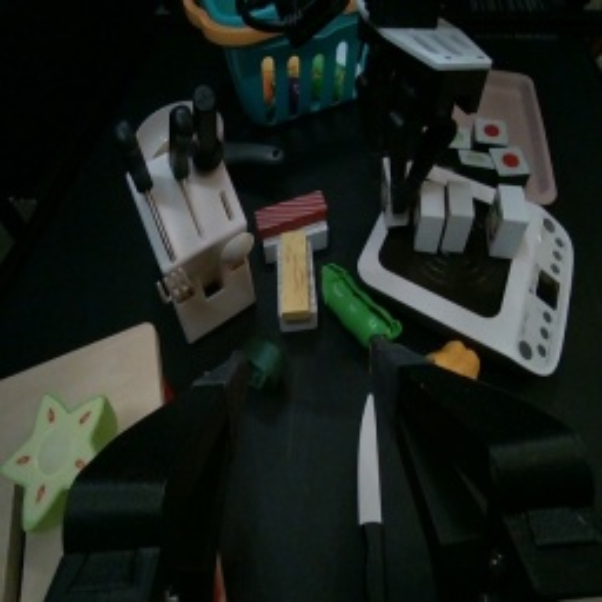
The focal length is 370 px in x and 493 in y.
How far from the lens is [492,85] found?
0.522 meters

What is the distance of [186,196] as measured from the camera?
0.932 ft

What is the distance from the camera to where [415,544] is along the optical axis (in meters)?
0.266

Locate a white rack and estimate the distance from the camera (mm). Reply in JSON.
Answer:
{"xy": [189, 212], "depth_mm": 281}

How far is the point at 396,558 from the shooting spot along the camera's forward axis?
0.262 m

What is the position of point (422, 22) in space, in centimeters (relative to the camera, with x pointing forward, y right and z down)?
(27.5, 9.0, -15.9)

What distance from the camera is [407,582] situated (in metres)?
0.254

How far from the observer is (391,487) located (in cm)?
28.4

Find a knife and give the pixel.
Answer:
(370, 462)

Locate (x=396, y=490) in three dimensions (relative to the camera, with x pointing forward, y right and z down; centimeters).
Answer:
(28.4, 7.3, 10.8)

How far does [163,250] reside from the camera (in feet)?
0.906

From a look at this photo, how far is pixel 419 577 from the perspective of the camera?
0.256 m
